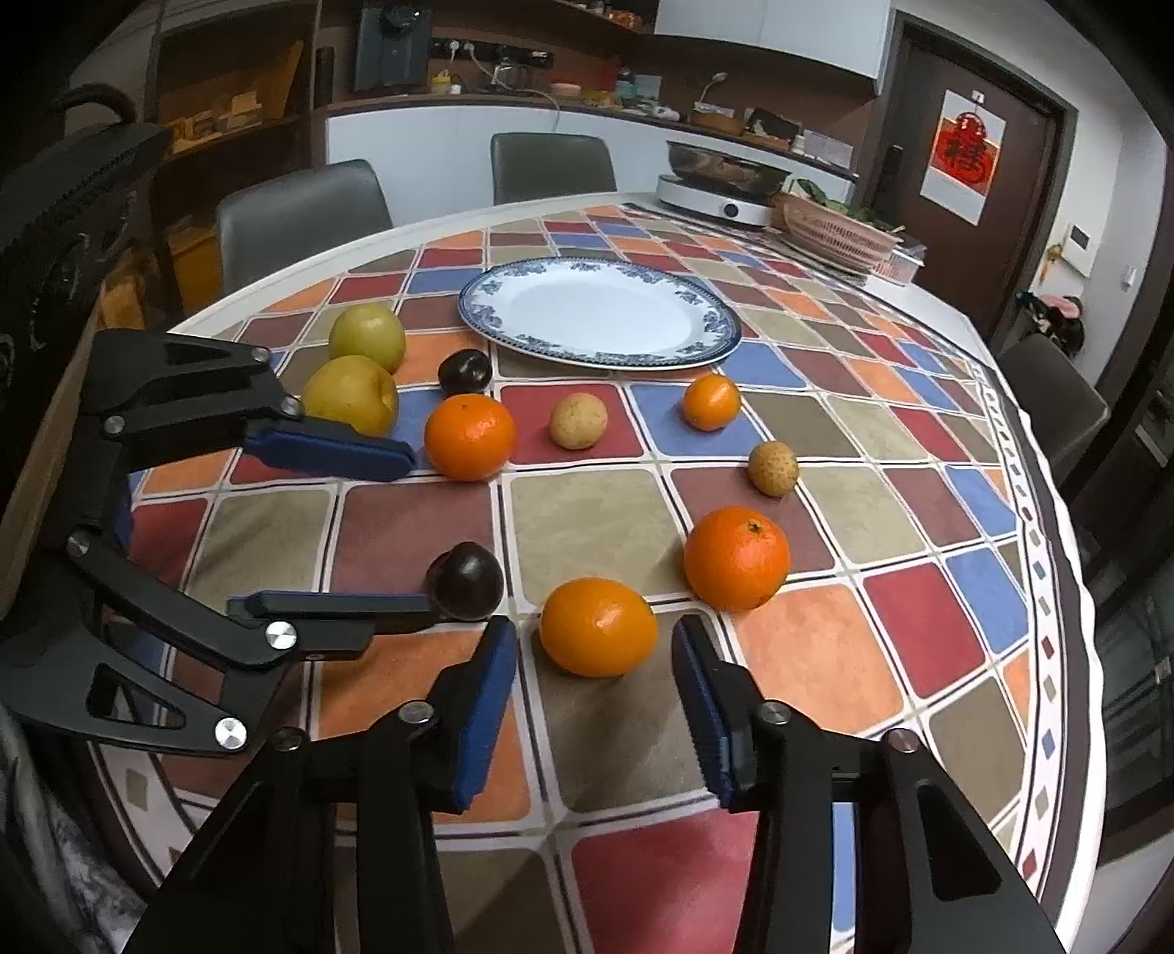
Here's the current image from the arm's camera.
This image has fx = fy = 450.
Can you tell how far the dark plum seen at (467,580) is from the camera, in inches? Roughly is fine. 6 in.
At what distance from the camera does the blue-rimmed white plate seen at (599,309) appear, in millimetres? 331 mm.
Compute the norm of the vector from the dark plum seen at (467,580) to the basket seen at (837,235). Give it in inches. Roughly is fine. 31 in.
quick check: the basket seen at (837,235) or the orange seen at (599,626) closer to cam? The orange.
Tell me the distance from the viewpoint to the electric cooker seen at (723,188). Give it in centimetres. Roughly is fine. 67 cm.
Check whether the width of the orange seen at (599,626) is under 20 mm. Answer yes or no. No.
